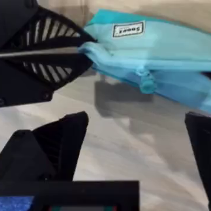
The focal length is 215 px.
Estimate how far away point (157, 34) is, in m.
0.21
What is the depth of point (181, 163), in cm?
31.9
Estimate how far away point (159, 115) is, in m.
0.30
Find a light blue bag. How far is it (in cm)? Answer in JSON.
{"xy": [191, 55], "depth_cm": 18.0}
